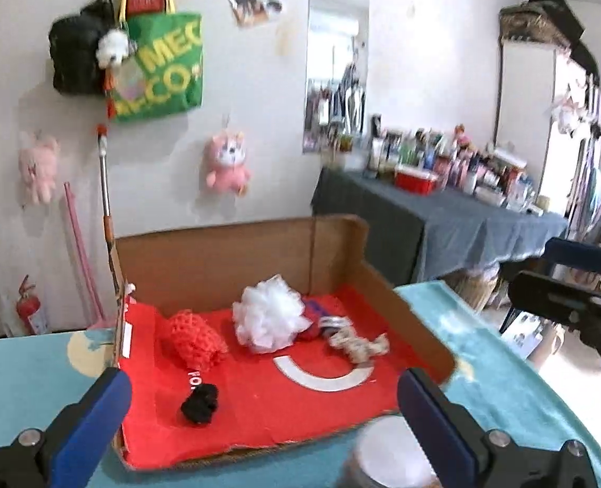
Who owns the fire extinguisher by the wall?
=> Can't tell from the photo
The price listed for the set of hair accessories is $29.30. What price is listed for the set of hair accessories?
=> The listed price is $29.30.
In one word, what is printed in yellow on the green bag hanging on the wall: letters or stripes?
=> Letters
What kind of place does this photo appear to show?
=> A cluttered indoor room
Given 230 cm, is point (x=281, y=28) nearer the camera than that? (yes/no)
=> Yes.
